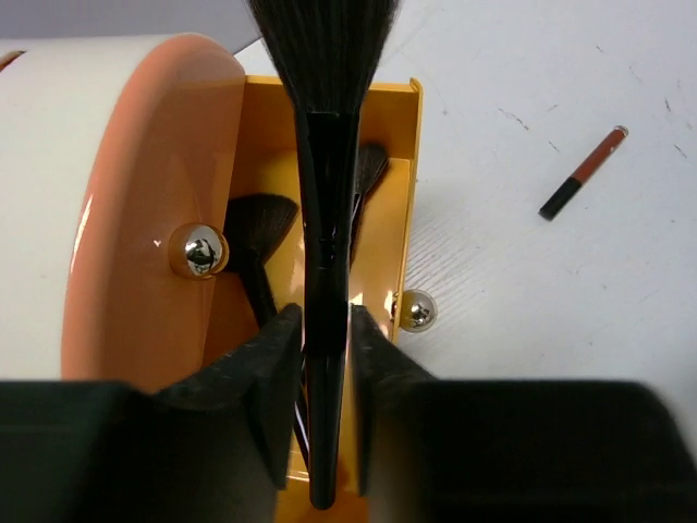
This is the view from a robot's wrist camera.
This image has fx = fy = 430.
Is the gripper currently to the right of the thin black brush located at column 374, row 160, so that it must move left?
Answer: No
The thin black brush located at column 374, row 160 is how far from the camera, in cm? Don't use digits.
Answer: Twenty-seven centimetres
